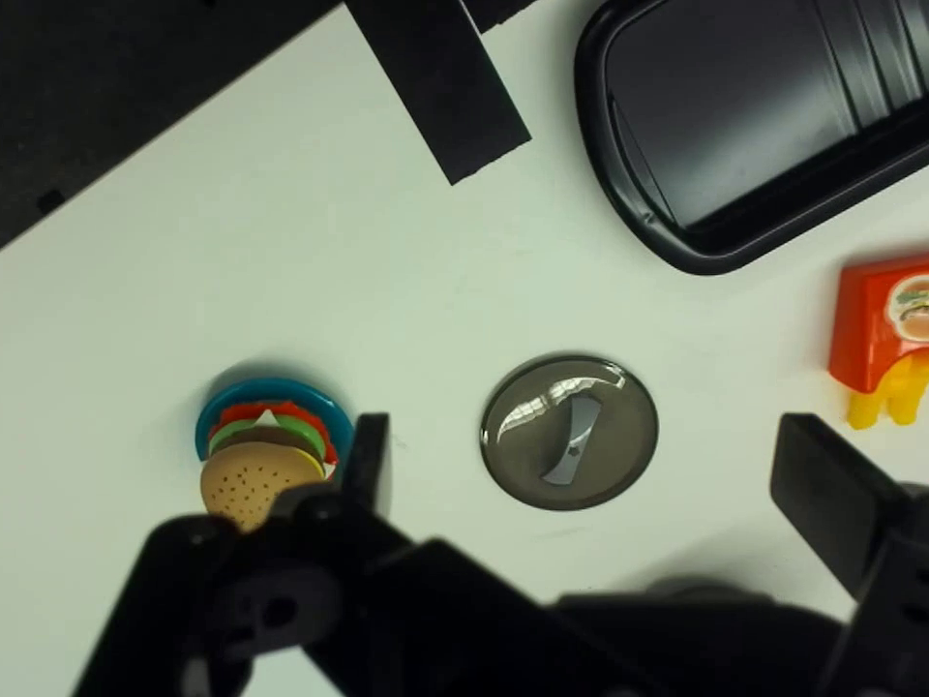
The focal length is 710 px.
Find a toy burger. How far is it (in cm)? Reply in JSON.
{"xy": [275, 432], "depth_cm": 40.6}
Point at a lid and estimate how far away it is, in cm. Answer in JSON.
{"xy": [572, 427], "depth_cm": 43.9}
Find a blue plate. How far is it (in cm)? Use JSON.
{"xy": [266, 388], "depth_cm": 42.4}
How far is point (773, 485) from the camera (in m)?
0.16
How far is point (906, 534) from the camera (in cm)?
10.4
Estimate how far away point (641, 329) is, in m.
0.43
